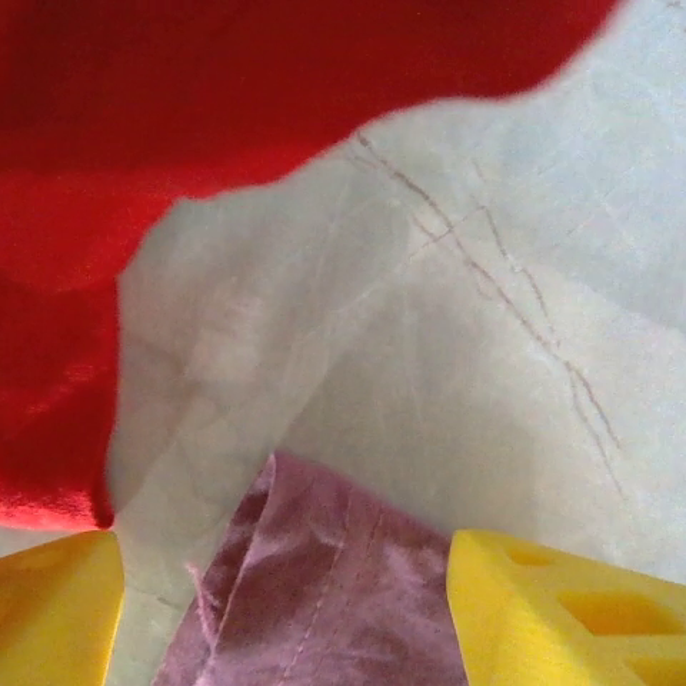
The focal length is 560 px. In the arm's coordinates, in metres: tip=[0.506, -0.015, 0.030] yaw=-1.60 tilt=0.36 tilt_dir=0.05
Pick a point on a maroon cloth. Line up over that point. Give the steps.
Maroon cloth: pixel (322, 586)
Spot straight below the gripper: (283, 542)
Error right in the picture ≈ 0.007 m
Error up in the picture ≈ -0.008 m
Picture right, in the arm's axes = (cos(yaw), sin(yaw)) = (cos(-1.60), sin(-1.60)) = (-0.029, -1.000)
Picture up, in the arm's axes = (-sin(yaw), cos(yaw)) = (1.000, -0.029)
Move = error right × picture right + error up × picture up = 0.007 × (-0.029, -1.000) + (-0.008) × (1.000, -0.029) = (-0.008, -0.007) m
Target = tip + move = (0.506, -0.015) + (-0.008, -0.007) = (0.498, -0.022) m
Length of the move = √((-0.008)² + (-0.007)²) = 0.011 m
Already lined up (within 0.02 m)? 0.011 < 0.02, so yes
